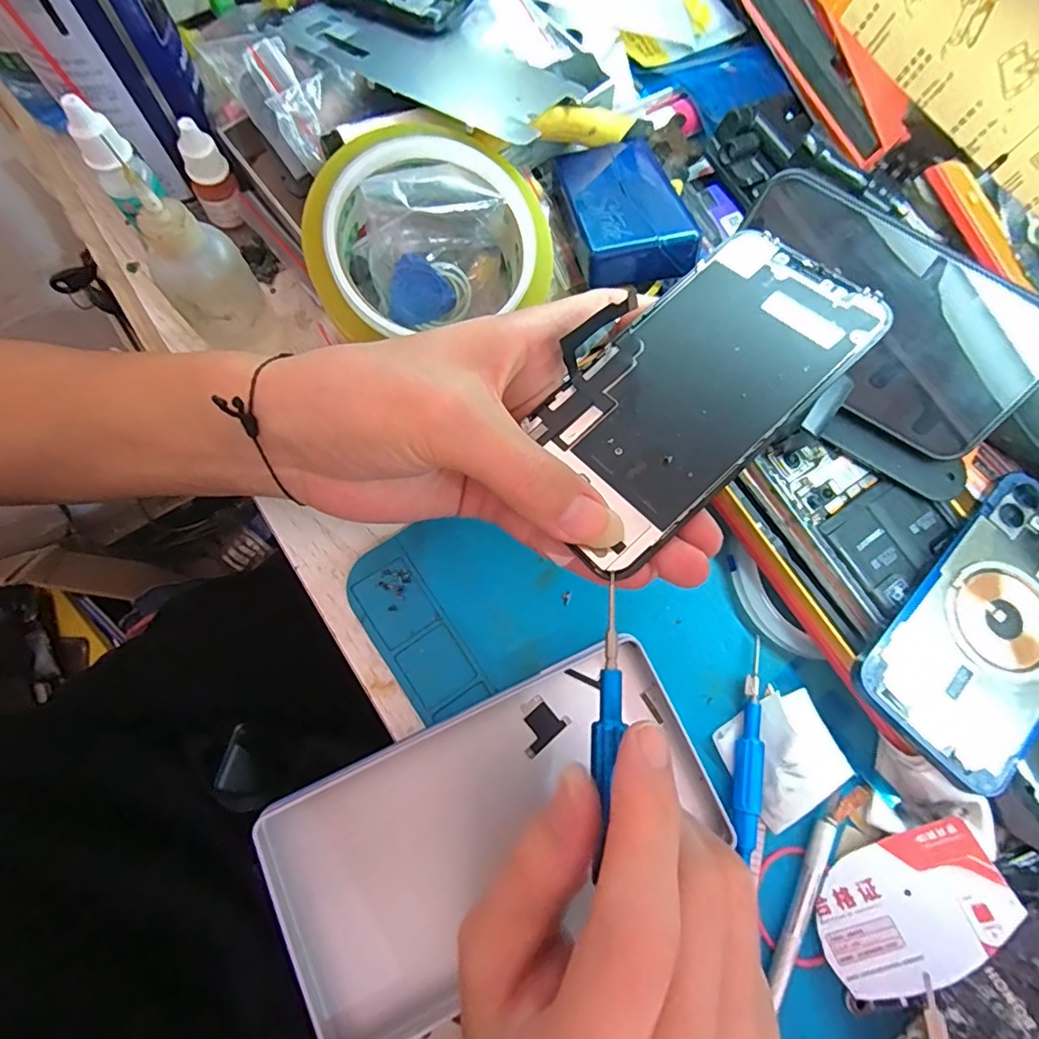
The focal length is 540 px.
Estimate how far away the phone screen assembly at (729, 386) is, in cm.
19.6
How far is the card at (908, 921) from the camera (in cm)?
22.3
